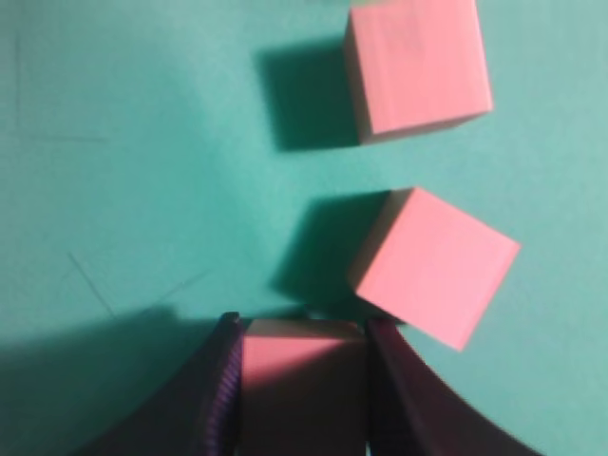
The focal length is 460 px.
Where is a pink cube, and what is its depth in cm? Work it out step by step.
Pixel: (431, 265)
Edges: (400, 319), (460, 211)
Apparent size = √((460 − 400)² + (319 − 211)²) = 124 px
True size ≈ 3.1 cm
Depth = focal length × true size / apparent size = 460 × 3.1 / 124 = 11.5 cm
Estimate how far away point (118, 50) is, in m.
0.140
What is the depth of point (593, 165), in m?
0.143
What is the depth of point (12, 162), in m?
0.142
